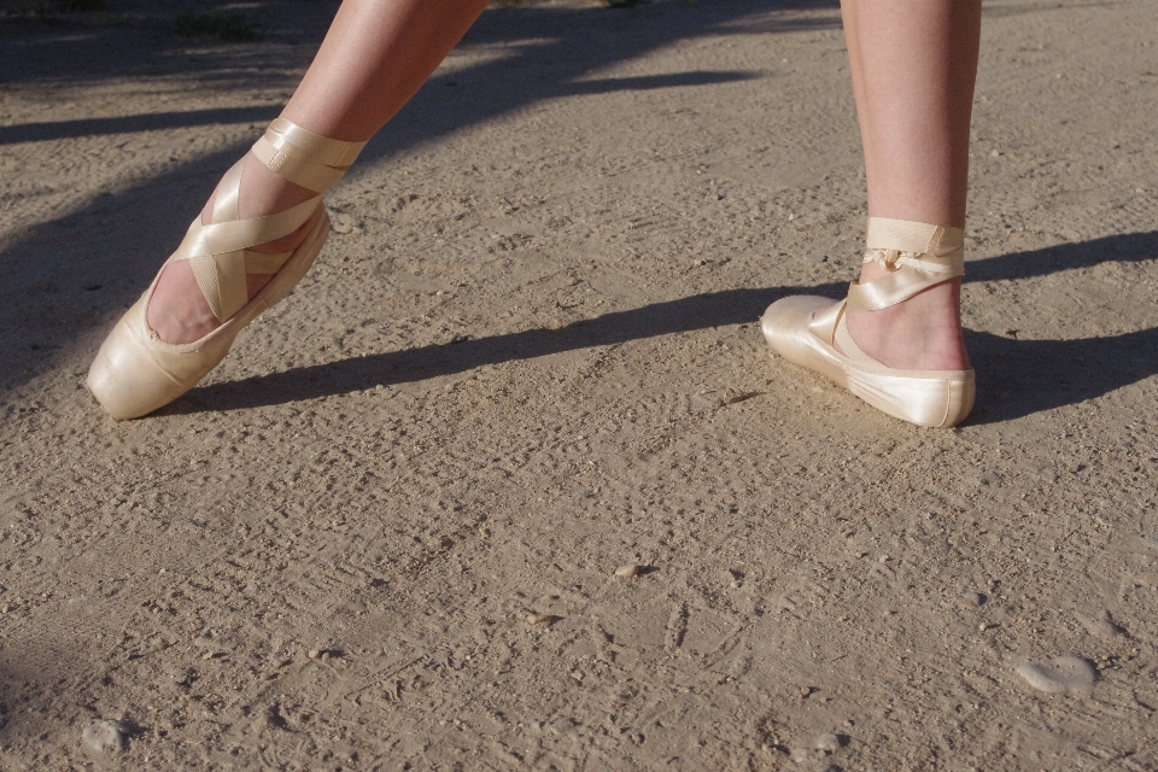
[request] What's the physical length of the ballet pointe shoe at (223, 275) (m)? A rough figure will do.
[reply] 0.3
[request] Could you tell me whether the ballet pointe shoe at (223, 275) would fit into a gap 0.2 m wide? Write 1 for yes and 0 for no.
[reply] 1
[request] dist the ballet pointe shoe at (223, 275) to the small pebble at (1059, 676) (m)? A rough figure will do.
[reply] 0.7
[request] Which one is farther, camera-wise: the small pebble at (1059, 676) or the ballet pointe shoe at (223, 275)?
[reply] ballet pointe shoe
